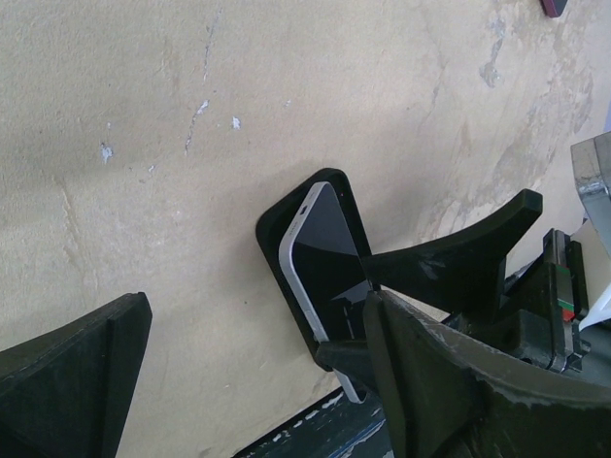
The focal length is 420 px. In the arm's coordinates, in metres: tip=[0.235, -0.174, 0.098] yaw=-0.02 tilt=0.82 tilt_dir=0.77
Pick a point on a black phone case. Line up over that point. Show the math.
Black phone case: at (275, 219)
Where the gripper would land: (158, 237)
Gap right in the picture ~ 0.072 m
Gap up in the picture ~ -0.001 m
Picture right, in the arm's axes = (cos(yaw), sin(yaw)) = (cos(-0.02), sin(-0.02)) = (1.000, -0.020)
Picture up, in the arm's axes = (-sin(yaw), cos(yaw)) = (0.020, 1.000)
Move = gap right * picture right + gap up * picture up = 0.072 * (1.000, -0.020) + (-0.001) * (0.020, 1.000) = (0.072, -0.002) m
Goal = tip + move = (0.235, -0.174) + (0.072, -0.002) = (0.307, -0.176) m
Length of the move = sqrt(0.072**2 + (-0.002)**2) = 0.072 m
Already lined up (within 0.02 m)? 0.072 >= 0.02, so no
